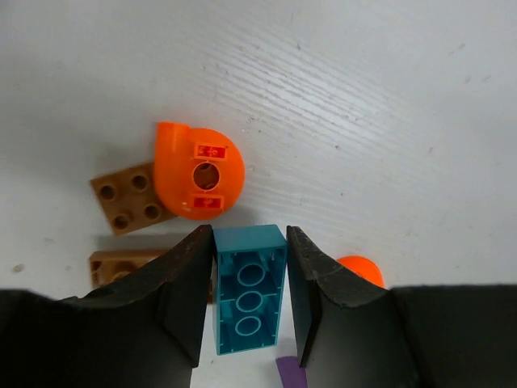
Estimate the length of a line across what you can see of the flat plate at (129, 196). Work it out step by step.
Physical span ≈ 3.1 cm
Edge pixels: (120, 170), (144, 227)
Span in the image = √((144 - 120)² + (227 - 170)²) = 62 px
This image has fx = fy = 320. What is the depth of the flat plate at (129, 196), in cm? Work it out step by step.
Depth = focal length × physical span / span in the image = 320 × 3.1 / 62 = 16.0 cm
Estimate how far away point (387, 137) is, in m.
0.18
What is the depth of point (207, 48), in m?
0.15
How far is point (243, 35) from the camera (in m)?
0.16
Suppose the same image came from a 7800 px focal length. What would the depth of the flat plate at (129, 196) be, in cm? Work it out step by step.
Depth = focal length × physical span / span in the image = 7800 × 3.1 / 62 = 390.0 cm
